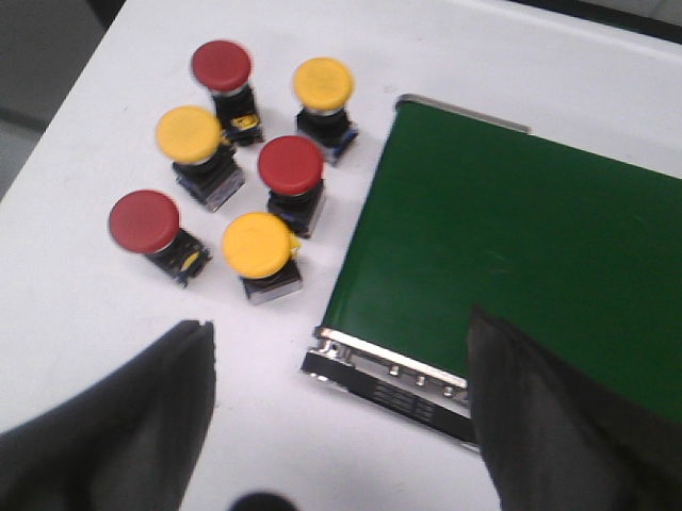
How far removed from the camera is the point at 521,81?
15.97 inches

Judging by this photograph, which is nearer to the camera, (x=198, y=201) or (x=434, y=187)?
(x=434, y=187)

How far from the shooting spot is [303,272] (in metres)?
0.353

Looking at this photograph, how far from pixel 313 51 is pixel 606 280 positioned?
273 mm

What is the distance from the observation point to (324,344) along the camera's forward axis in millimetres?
267

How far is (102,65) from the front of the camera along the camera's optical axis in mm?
413

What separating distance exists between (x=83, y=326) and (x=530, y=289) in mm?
275

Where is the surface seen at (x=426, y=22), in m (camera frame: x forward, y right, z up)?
(0.428, 0.069, 0.170)

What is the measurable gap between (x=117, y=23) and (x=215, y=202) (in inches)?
7.48

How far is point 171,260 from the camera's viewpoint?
313 millimetres

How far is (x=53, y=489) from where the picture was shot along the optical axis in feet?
0.197

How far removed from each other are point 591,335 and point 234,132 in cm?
25.2

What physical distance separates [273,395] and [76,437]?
268 mm

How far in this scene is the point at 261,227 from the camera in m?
0.286

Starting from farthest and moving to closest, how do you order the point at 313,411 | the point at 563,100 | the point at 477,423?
the point at 563,100 → the point at 313,411 → the point at 477,423

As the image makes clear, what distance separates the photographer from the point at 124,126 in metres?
0.393

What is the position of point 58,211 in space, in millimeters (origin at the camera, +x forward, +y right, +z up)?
(367, -198, 14)

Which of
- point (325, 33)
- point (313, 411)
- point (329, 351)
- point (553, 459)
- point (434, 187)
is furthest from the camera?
point (325, 33)

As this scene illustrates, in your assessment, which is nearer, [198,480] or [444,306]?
[444,306]

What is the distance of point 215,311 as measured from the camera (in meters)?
0.344

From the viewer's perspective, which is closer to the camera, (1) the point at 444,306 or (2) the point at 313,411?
(1) the point at 444,306

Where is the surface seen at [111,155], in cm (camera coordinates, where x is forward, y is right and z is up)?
(38.3, -16.8, 5.5)

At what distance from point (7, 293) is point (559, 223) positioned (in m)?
0.348
